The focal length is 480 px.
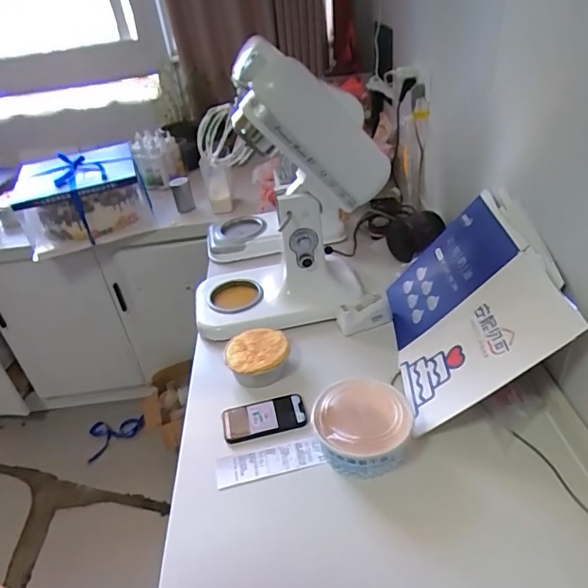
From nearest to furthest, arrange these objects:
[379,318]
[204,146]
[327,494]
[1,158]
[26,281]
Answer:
[327,494] < [379,318] < [204,146] < [26,281] < [1,158]

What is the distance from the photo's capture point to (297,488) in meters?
0.762

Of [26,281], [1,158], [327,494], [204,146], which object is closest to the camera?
[327,494]

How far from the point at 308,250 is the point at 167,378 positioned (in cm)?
95.5

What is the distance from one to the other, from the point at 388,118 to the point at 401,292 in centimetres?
87.5

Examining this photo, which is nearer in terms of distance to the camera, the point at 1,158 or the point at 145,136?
the point at 145,136

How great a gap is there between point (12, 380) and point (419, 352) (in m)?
1.605

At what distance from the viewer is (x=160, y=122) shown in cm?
193.0

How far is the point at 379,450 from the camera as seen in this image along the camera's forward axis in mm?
716

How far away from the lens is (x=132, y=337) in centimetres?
181.8

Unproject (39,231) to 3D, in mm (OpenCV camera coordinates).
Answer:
(-844, -209, 1592)

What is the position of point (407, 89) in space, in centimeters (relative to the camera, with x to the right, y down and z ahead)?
(32.5, -58.5, 137.3)

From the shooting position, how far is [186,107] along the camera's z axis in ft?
6.429

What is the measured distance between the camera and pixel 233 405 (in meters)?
0.918

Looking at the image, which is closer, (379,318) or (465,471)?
(465,471)

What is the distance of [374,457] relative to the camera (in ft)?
2.359

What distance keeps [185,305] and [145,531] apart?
2.496ft

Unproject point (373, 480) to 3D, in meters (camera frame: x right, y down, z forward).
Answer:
(0.125, 0.294, 0.757)

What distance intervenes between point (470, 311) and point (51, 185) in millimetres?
1231

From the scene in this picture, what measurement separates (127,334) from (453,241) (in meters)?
1.277

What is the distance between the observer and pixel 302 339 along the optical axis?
41.93 inches

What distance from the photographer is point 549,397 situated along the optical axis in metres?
0.805
